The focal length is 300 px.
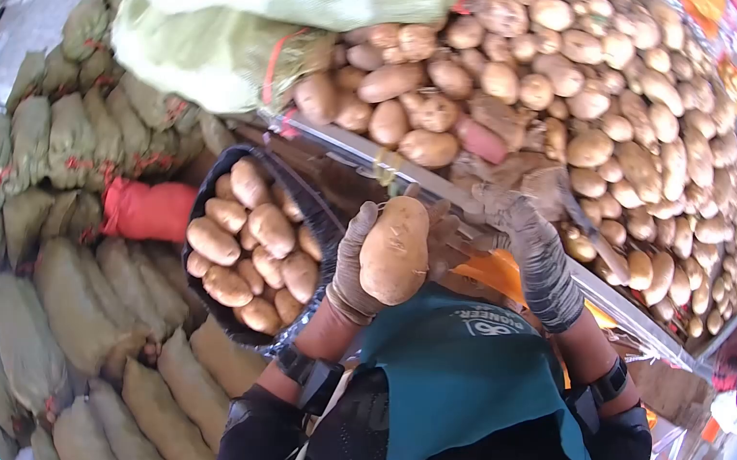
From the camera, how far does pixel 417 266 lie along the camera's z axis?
287 millimetres

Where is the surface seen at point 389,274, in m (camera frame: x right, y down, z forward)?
(0.020, 0.042, 0.280)

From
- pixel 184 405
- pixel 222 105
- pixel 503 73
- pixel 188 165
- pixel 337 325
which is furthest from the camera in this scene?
pixel 188 165

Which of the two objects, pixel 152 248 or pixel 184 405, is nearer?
pixel 184 405

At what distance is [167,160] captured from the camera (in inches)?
51.76

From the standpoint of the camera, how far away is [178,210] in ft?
3.72

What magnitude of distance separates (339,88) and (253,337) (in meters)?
0.58

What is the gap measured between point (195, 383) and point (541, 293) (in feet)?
4.12

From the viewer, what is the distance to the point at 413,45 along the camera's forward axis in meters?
0.36

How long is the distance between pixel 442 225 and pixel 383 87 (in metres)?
0.23

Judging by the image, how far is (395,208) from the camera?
312 millimetres

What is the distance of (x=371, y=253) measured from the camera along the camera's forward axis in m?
0.29

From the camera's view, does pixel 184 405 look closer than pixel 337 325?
No

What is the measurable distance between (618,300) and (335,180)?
3.095 feet

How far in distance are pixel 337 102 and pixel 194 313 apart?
1306 millimetres

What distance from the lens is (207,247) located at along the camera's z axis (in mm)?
582

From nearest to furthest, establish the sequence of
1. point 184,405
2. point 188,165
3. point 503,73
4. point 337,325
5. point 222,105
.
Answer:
point 337,325 → point 503,73 → point 222,105 → point 184,405 → point 188,165

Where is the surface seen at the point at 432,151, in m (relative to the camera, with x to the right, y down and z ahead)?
(0.094, -0.116, 0.420)

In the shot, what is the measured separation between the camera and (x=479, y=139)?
0.41 metres

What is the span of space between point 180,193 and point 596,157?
1.50m

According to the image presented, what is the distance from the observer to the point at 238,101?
422 mm

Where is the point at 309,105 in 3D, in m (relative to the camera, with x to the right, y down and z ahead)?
(-0.090, -0.191, 0.421)
